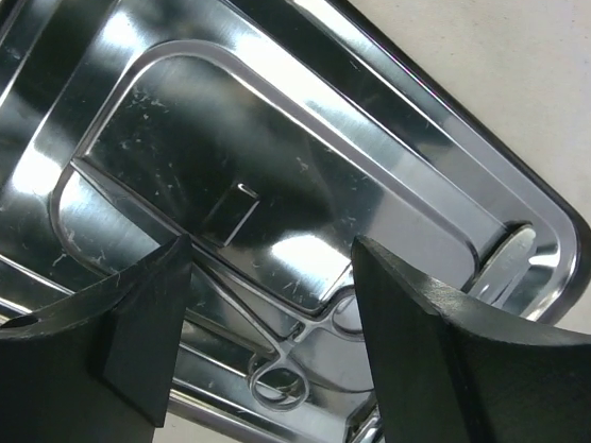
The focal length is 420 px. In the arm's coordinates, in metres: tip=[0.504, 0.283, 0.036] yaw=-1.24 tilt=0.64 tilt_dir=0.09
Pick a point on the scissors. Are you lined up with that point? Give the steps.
Scissors: pixel (292, 399)
Going straight down, the gripper lands at: (264, 231)
Gap right in the image: about 0.014 m
Gap up in the image: about -0.086 m
Image right, in the arm's axes = (cos(yaw), sin(yaw)) = (cos(-1.24), sin(-1.24)) = (0.325, -0.946)
Image up, in the arm's axes = (-sin(yaw), cos(yaw)) = (0.946, 0.325)
Move = gap right * image right + gap up * image up = 0.014 * (0.325, -0.946) + (-0.086) * (0.946, 0.325) = (-0.077, -0.041) m
Target = tip + move = (0.504, 0.283) + (-0.077, -0.041) = (0.427, 0.242) m
Distance to move = sqrt((-0.077)^2 + (-0.041)^2) = 0.087 m
Lined up (within 0.02 m)? 0.087 >= 0.02, so no
